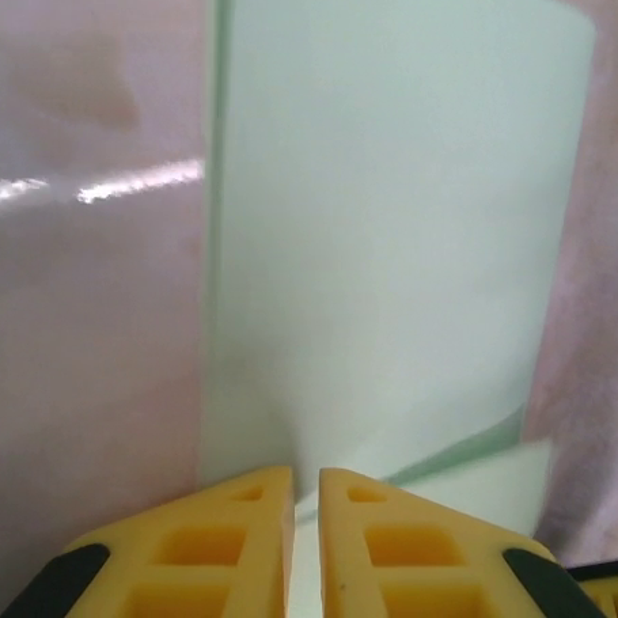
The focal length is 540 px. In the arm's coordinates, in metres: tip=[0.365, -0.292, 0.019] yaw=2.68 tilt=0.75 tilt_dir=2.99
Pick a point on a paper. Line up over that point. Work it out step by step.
Paper: at (393, 238)
Where the gripper would land: (298, 486)
Gap right in the image ~ 0.022 m
Gap up in the image ~ 0.042 m
Image right, in the arm's axes = (cos(yaw), sin(yaw)) = (cos(2.68), sin(2.68)) = (-0.895, 0.445)
Image up, in the arm's axes = (-sin(yaw), cos(yaw)) = (-0.445, -0.895)
Move = gap right * image right + gap up * image up = 0.022 * (-0.895, 0.445) + 0.042 * (-0.445, -0.895) = (-0.038, -0.028) m
Goal = tip + move = (0.365, -0.292) + (-0.038, -0.028) = (0.327, -0.320) m
Length of the move = sqrt((-0.038)**2 + (-0.028)**2) = 0.047 m
Lined up before moving (within 0.02 m)? 0.047 >= 0.02, so no
